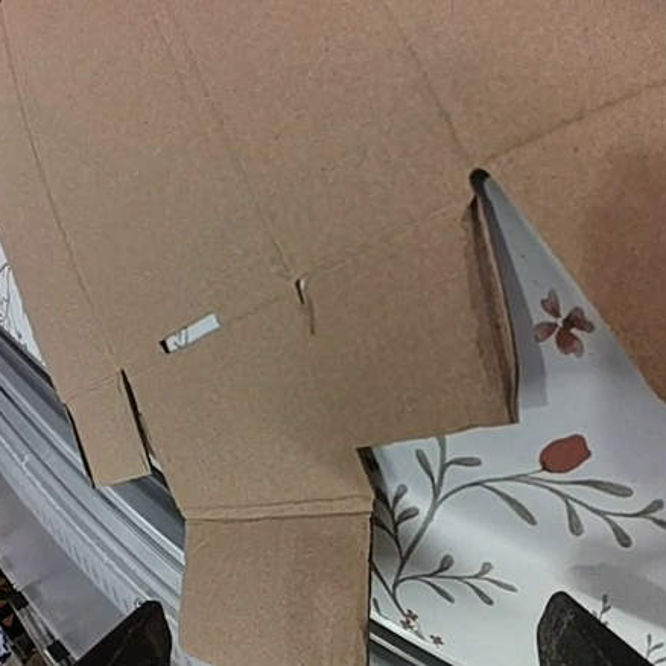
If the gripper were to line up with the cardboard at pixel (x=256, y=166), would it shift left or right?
left
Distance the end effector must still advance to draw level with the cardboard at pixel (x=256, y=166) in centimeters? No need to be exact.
~5 cm
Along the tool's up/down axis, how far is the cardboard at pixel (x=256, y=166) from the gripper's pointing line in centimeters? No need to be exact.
up 8 cm
